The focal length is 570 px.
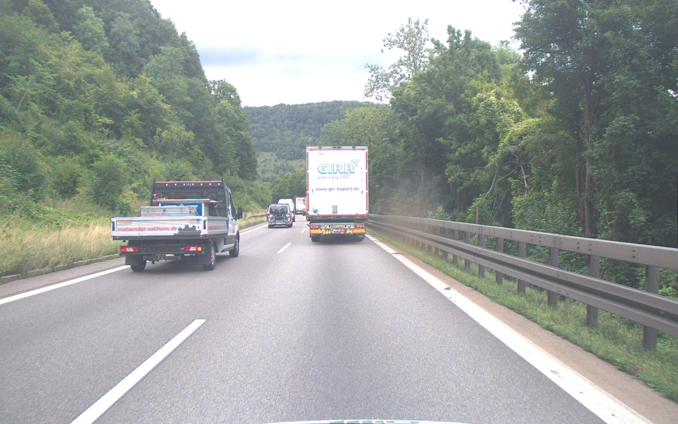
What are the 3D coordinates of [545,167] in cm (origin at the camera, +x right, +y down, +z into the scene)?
(793, -154, 2248)

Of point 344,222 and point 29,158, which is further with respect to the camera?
point 29,158

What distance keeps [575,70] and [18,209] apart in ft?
66.9

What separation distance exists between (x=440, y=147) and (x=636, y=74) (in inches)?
1016

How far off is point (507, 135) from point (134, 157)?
6331 centimetres

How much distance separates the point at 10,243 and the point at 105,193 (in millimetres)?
17306

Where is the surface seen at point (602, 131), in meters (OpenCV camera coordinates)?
(7.58, -2.14, 16.74)

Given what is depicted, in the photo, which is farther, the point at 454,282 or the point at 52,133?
the point at 52,133

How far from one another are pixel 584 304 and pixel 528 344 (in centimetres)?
195

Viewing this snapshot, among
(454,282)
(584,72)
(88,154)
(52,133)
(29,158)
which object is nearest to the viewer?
(454,282)

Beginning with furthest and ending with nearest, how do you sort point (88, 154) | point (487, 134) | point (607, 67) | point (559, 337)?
point (88, 154)
point (487, 134)
point (607, 67)
point (559, 337)

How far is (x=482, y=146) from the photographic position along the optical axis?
103 ft

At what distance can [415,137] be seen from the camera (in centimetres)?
4356

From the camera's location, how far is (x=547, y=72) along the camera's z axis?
742 inches

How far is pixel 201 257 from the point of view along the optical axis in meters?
12.5

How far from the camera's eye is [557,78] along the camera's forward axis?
60.1ft

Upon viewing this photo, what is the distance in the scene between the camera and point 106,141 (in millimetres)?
71973

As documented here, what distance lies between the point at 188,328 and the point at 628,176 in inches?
508

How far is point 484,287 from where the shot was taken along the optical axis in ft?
34.8

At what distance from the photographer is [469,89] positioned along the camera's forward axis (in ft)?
112

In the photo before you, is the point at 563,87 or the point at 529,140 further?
the point at 529,140

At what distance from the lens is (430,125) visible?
122ft

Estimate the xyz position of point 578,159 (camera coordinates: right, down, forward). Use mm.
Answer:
(8201, -1621, 19980)
